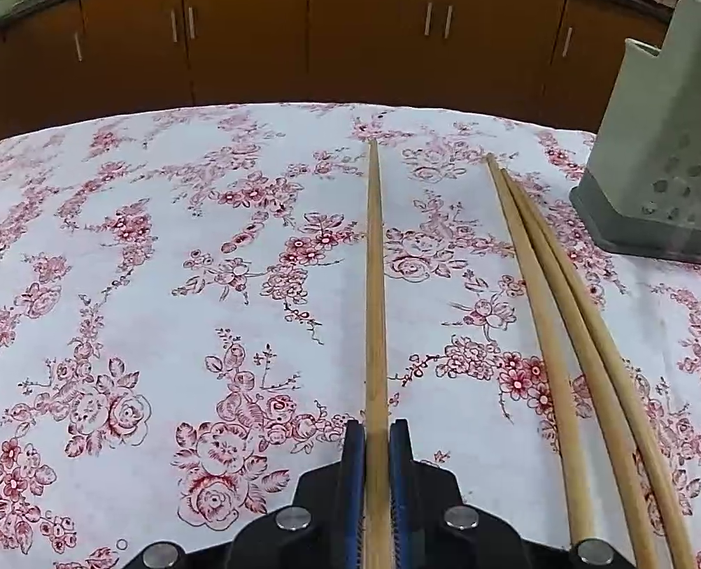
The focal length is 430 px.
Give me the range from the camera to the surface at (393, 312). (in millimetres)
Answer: Measured from the camera, the surface at (393, 312) is 165 mm away.
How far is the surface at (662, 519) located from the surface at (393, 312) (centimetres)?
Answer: The distance of the surface at (662, 519) from the surface at (393, 312) is about 12.9 cm.
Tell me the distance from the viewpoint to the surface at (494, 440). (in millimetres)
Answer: The surface at (494, 440) lies at roughly 128 mm from the camera.
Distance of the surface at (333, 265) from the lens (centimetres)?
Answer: The surface at (333, 265) appears at a camera distance of 18.2 cm.
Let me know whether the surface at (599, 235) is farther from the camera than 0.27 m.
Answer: No.
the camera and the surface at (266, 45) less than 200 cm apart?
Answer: Yes.
